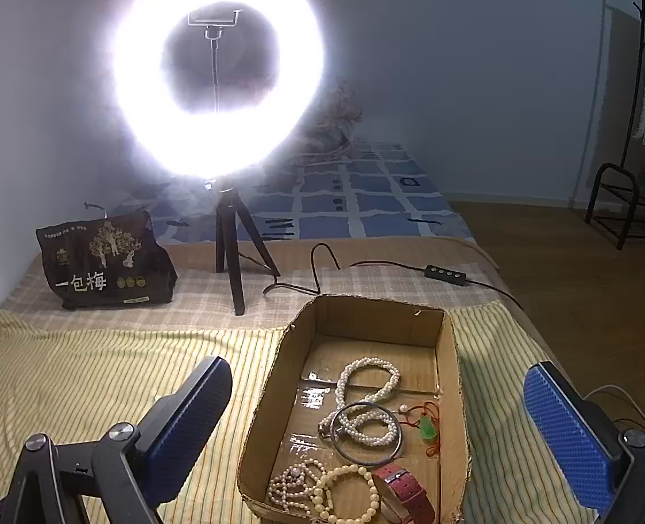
**Can you tell how much farther the camera is from pixel (x=505, y=39) than from pixel (x=355, y=221)? Give it in feet. Number only.**
1.7

**distance camera pixel (x=621, y=126)
Give it in feet. Number only.**
4.8

**From this vantage point, how far off is pixel (x=344, y=496)? Give it in feet. Number only.**
0.9

**Which sits further from the lens, pixel (x=97, y=174) or pixel (x=424, y=54)?**
pixel (x=424, y=54)

**How far away from the viewer does pixel (x=614, y=130) sit? Give it in feet. Number only.**
4.9

